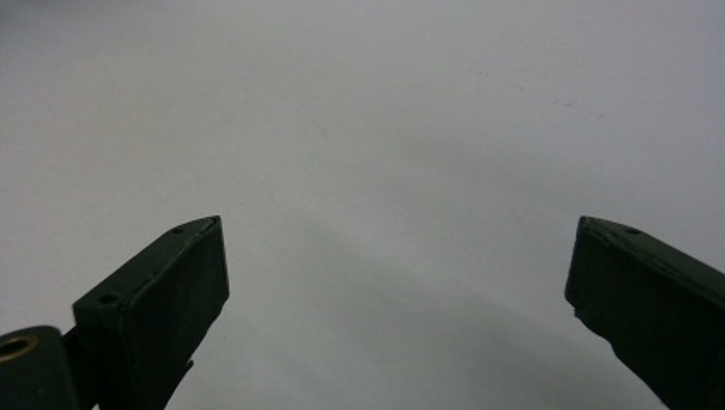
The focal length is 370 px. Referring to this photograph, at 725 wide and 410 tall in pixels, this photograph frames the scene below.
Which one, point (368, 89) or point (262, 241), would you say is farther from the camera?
point (368, 89)

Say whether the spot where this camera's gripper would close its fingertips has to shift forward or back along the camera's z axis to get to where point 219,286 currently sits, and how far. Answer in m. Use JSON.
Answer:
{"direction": "back", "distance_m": 0.025}

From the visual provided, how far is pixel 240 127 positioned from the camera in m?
0.187

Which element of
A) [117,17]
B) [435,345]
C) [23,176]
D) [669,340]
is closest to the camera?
[669,340]

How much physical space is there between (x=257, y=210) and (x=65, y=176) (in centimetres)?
10.1

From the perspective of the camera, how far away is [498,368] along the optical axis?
115 millimetres

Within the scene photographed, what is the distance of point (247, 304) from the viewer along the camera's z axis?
133mm

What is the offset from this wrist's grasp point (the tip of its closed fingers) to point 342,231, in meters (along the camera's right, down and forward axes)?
(-0.016, 0.004, 0.036)

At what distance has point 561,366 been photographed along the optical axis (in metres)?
0.114

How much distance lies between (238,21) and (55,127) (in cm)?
12.5

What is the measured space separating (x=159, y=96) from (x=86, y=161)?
0.052 metres

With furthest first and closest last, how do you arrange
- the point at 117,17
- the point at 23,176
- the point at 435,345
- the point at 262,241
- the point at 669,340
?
the point at 117,17 → the point at 23,176 → the point at 262,241 → the point at 435,345 → the point at 669,340

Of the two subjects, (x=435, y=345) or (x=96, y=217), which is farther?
(x=96, y=217)

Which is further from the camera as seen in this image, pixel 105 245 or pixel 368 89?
pixel 368 89

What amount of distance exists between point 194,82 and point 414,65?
0.412 ft

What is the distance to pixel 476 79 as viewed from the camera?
194 mm

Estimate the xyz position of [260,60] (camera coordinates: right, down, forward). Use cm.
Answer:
(-6.0, -8.5, 21.9)

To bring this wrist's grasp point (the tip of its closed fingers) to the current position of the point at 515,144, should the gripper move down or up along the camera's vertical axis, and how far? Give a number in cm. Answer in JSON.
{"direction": "up", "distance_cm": 3.4}

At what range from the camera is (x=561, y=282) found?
0.129m

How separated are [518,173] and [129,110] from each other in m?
0.203

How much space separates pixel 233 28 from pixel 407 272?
20.2cm

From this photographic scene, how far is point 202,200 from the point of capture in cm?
16.2

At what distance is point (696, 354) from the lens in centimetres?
6.1

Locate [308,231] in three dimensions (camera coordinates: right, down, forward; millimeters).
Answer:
(-21, 11, 149)

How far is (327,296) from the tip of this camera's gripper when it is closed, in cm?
4.0

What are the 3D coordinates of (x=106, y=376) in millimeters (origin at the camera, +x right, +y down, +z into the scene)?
(-40, 27, 58)

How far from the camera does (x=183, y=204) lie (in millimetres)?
162
